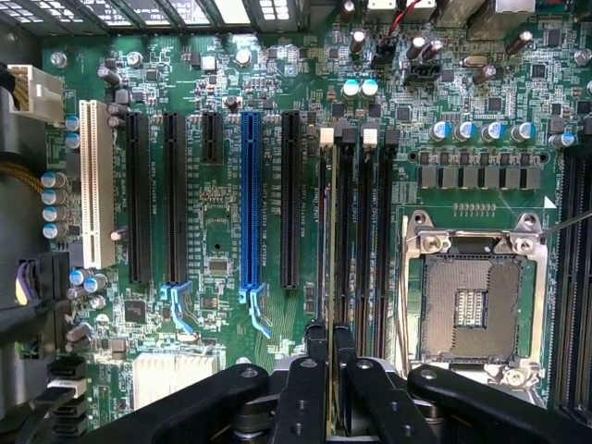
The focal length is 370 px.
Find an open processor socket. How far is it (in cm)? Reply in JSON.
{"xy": [472, 311], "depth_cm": 19.2}
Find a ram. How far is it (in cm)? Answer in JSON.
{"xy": [328, 240], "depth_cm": 19.1}
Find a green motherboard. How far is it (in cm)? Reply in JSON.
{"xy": [222, 240], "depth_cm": 19.8}
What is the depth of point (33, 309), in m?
0.149
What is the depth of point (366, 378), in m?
0.100
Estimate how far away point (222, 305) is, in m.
0.200
